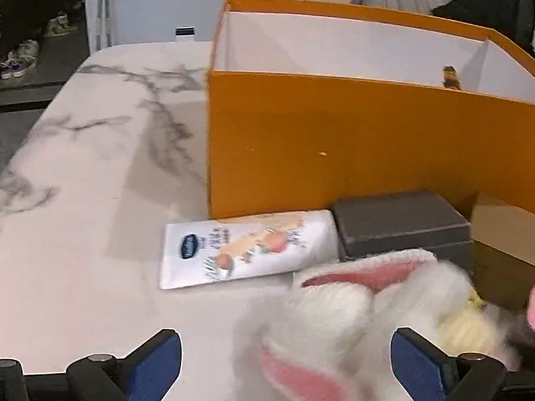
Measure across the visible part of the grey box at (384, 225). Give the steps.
Real span ≈ 8.1 cm
Endpoints: (333, 219), (471, 236)
Span in pixels = sqrt((471 - 333)^2 + (236 - 219)^2) = 139 px
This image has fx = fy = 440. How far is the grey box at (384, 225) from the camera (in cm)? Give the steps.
Depth = focal length * real span / span in pixels = 440 * 8.1 / 139 = 25.6 cm
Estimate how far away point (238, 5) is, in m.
0.384
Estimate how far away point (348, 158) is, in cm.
27.1
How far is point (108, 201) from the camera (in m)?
0.318
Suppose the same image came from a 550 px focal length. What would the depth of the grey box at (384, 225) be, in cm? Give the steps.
Depth = focal length * real span / span in pixels = 550 * 8.1 / 139 = 32.1 cm
